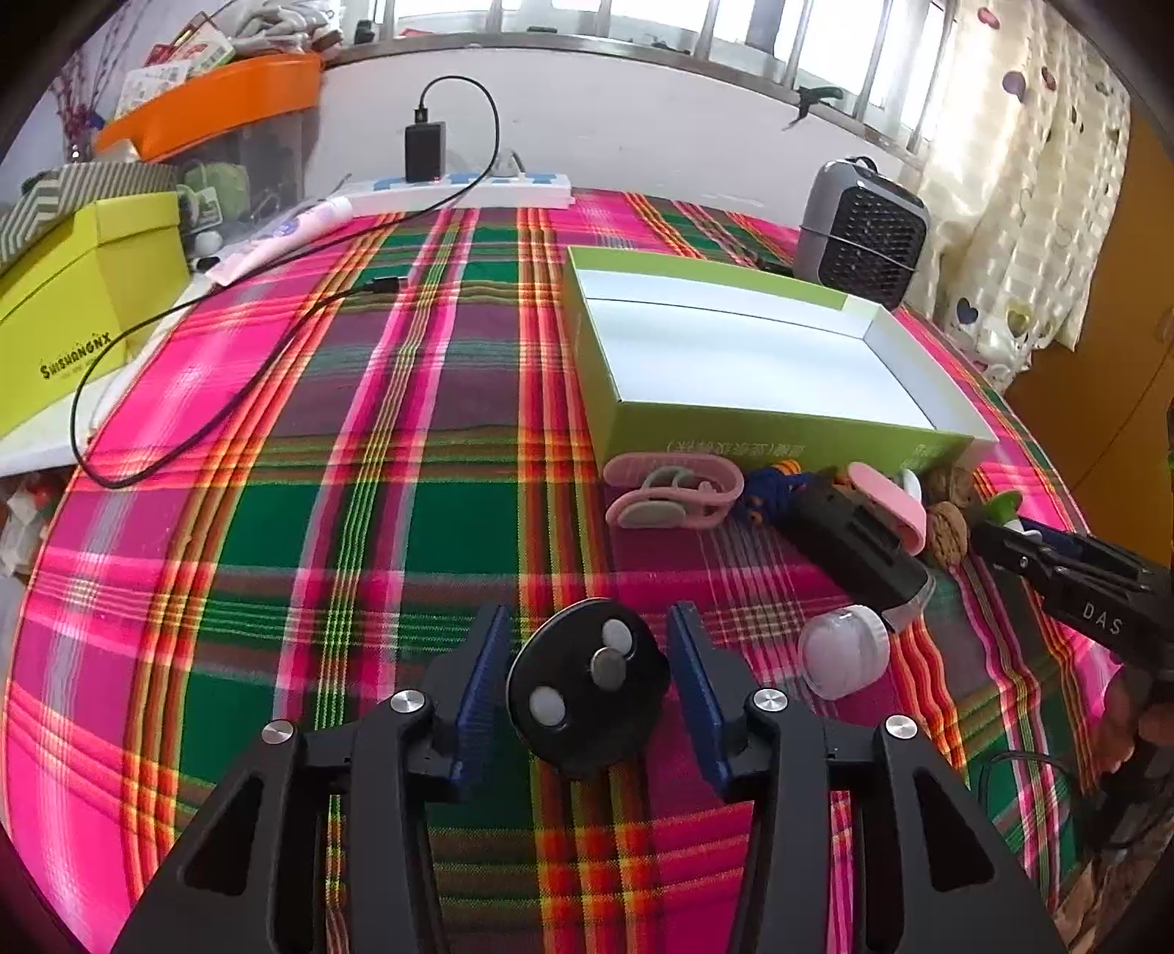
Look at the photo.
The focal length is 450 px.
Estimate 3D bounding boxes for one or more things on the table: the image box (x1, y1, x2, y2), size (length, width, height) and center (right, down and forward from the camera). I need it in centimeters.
- clear plastic jar: [799, 605, 890, 700]; [2.4, 2.3, 2.7]; [7.5, 5.4, 11.5] cm
- pink plastic clip: [602, 453, 744, 530]; [4.9, 2.4, 1.8]; [3.0, 0.7, 15.4] cm

